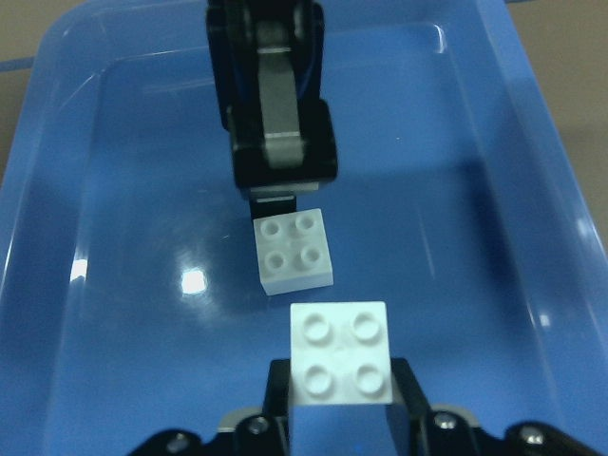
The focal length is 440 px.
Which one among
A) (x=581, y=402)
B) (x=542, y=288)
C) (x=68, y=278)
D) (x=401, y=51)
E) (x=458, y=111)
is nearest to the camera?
(x=581, y=402)

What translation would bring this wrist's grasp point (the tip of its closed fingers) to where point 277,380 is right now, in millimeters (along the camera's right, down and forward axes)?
(-21, -9, -19)

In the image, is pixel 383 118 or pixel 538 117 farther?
pixel 383 118

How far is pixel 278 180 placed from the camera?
4.86 inches

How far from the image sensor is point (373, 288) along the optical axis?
0.209 metres

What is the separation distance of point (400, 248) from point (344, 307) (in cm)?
7.8

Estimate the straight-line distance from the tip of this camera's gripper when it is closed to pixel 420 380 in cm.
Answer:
4.8

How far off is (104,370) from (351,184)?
0.150m

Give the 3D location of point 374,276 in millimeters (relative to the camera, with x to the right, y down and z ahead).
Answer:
(33, 23, 211)

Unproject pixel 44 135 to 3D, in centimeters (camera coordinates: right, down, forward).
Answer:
(-13.7, -4.9, 23.1)

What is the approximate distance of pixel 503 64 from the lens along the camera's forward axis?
0.220 m

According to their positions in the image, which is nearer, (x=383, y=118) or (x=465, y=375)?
(x=465, y=375)

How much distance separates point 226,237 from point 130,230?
0.173 ft

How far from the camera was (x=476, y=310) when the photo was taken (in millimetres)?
200

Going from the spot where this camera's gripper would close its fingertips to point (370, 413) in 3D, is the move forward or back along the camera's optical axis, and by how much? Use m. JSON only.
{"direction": "forward", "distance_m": 0.026}

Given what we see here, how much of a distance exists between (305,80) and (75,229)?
0.170 m

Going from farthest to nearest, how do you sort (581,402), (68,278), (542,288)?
(68,278), (542,288), (581,402)

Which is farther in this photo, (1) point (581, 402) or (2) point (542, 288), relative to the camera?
(2) point (542, 288)

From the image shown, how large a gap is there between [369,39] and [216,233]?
0.509ft

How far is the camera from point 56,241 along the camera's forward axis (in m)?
0.224

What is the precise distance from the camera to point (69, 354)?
209mm

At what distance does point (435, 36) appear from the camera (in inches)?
10.69

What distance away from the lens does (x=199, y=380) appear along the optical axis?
0.198 metres

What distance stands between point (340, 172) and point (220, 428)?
14.9 centimetres

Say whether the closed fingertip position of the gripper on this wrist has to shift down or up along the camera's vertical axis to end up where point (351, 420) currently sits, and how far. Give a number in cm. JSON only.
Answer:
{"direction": "down", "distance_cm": 2.3}

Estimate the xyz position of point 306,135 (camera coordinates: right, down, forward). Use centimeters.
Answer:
(0.0, -2.5, 12.0)

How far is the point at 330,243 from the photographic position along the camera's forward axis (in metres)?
0.220
